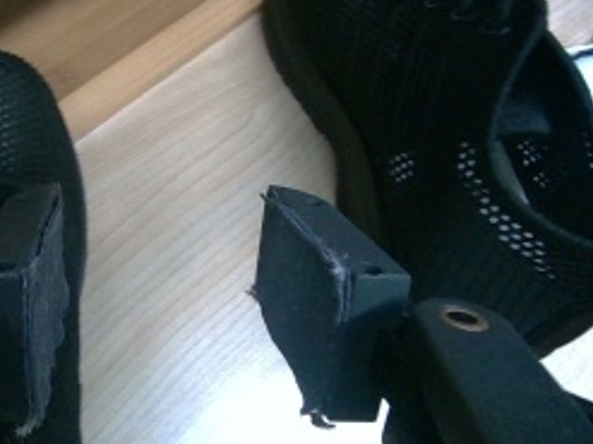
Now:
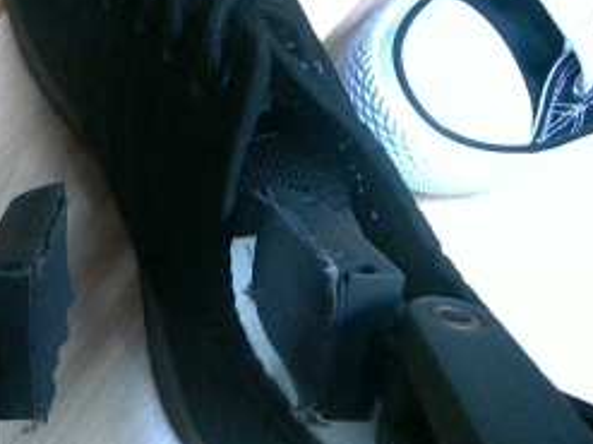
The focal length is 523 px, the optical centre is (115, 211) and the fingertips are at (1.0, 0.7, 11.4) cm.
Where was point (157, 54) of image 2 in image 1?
[445, 18]
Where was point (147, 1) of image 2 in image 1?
out of view
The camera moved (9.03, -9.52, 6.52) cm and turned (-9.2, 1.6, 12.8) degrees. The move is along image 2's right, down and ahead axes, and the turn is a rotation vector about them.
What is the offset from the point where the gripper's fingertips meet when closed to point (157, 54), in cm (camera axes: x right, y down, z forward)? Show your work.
Match in image 1: (445, 18)
Lens distortion: small
With the camera's turn undone = (445, 18) rotated by (9.2, -1.6, -12.8) degrees = (389, -154)
Disparity in x = 389 − 157 = 232 px
Pixels from centre = 389 − 115 = 274 px
Depth = (focal length × move right − pixels from centre × move ahead) / disparity = (523 × 9.03 − 274 × 6.52) / 232 = (4722.69 − 1786.48) / 232 = 2936.21 / 232 = 12.7 cm
Right of the camera = (x − centre x) × depth / focal length = (157 − 115) × 12.7 / 523 = 1.0 cm
Down from the camera = (y − centre y) × depth / focal length = (54 − 211) × 12.7 / 523 = -3.8 cm
From the fingertips = (right, down, depth) − fingertips = (1.0, -3.8, 12.7) − (1.0, 0.7, 11.4) = (0.0, -4.5, 1.3) cm
Would closing now pinch that exact spot? no
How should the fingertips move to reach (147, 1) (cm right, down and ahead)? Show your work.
Match in image 1: out of view, so can't triangulate
Depth ≈ 12.7 cm
Right of the camera = (x − centre x) × depth / focal length = (147 − 115) × 12.7 / 523 = 0.8 cm
Down from the camera = (y − centre y) × depth / focal length = (1 − 211) × 12.7 / 523 = -5.1 cm
From the fingertips = (right, down, depth) − fingertips = (0.8, -5.1, 12.7) − (1.0, 0.7, 11.4) = (-0.2, -5.8, 1.3) cm
Would closing now pinch that exact spot? no
